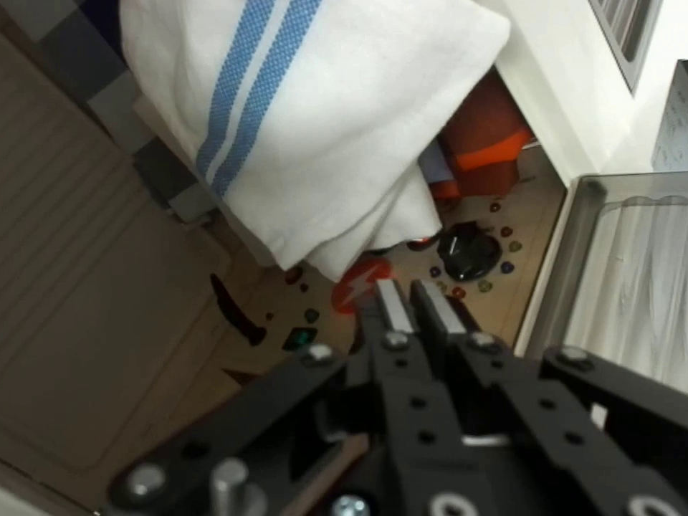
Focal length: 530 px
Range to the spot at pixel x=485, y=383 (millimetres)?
About 116 millimetres from the camera.
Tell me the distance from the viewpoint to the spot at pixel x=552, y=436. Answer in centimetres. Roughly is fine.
About 9 centimetres from the camera.
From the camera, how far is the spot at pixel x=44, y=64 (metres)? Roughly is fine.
Around 0.35 metres.
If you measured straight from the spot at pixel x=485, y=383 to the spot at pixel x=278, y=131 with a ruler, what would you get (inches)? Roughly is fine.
It comes to 5 inches.
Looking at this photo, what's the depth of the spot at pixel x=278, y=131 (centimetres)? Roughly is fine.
Close to 21 centimetres.
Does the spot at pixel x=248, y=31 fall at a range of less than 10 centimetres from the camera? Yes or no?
no
